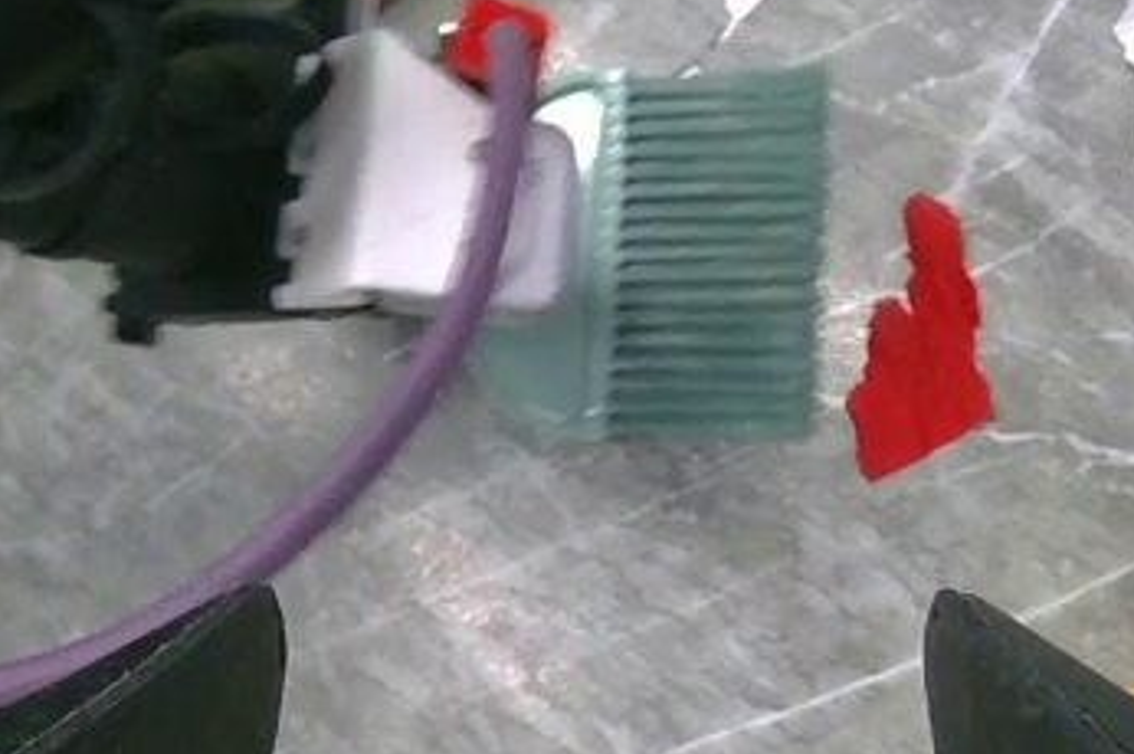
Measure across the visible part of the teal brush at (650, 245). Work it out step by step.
Real size: about 11.6 cm
Opposite edges: (650, 80), (650, 437)
Apparent size = 437 - 80 = 357 px
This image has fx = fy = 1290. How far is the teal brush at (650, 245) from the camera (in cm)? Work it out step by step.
Depth = focal length * real size / apparent size = 1290 * 11.6 / 357 = 41.9 cm
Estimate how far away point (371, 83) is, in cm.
26.4
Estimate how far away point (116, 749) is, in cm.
10.6
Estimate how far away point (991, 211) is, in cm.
38.9
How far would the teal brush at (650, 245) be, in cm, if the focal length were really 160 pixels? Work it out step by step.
Depth = focal length * real size / apparent size = 160 * 11.6 / 357 = 5.2 cm
